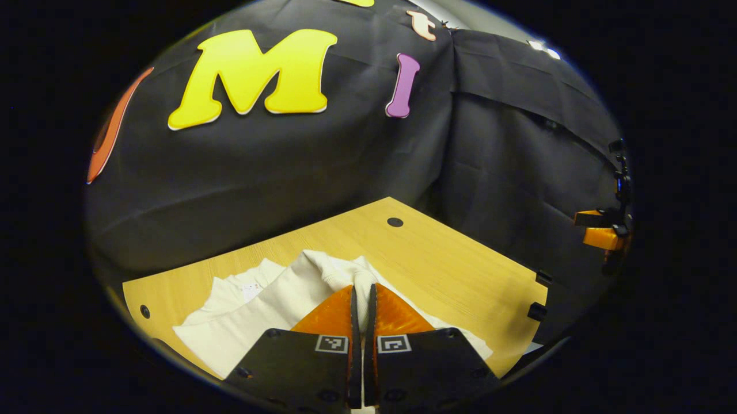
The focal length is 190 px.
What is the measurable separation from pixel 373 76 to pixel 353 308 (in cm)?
58.1

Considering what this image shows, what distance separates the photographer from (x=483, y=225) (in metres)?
0.79

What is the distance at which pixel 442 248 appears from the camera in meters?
0.46

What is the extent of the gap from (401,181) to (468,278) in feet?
1.65

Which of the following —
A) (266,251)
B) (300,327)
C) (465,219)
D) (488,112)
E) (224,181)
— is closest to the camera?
(300,327)

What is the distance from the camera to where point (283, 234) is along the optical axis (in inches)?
17.80

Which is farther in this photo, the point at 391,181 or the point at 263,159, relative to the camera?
the point at 391,181

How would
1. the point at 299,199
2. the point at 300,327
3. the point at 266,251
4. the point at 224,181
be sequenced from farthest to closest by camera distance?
the point at 299,199
the point at 266,251
the point at 224,181
the point at 300,327

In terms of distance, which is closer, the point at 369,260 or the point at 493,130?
the point at 369,260

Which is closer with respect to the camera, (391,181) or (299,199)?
(299,199)

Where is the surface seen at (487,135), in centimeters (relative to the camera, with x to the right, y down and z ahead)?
(55.1, -39.5, 64.1)

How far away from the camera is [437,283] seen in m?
0.35

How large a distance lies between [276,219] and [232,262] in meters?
0.17

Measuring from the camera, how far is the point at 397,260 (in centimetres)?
41.5

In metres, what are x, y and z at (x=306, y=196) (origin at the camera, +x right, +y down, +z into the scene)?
(-0.163, -0.046, 0.474)

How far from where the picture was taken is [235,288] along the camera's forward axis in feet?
0.84

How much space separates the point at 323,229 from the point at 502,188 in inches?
31.01

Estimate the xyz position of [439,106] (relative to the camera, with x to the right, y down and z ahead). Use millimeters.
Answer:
(319, -530, 650)

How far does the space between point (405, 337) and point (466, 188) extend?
2.922 ft

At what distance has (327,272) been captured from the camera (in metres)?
0.15

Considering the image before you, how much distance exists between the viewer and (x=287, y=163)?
38.3 centimetres

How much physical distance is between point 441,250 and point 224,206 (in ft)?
1.79

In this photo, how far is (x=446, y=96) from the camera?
0.65 metres
